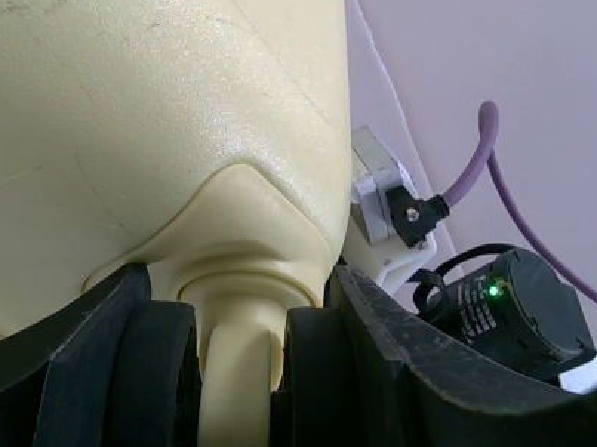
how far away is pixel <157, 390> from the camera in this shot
About 99 mm.
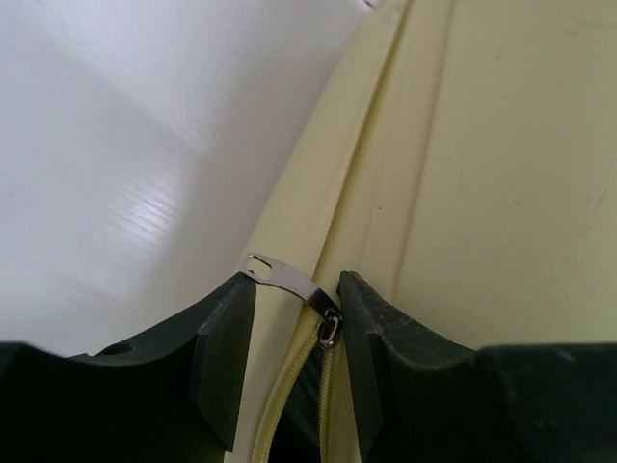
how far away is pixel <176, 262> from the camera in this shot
About 227 mm.
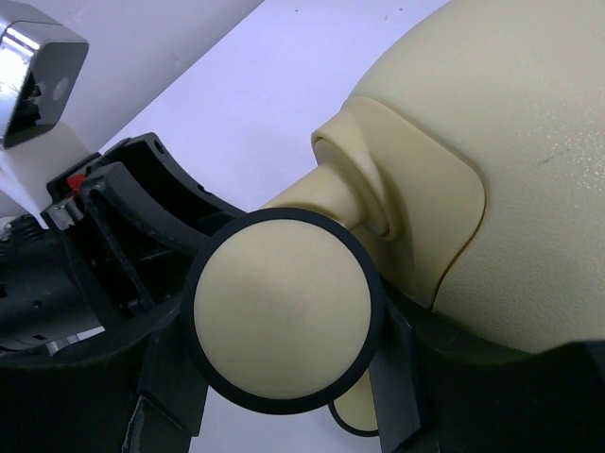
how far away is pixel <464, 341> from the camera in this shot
About 77 mm.
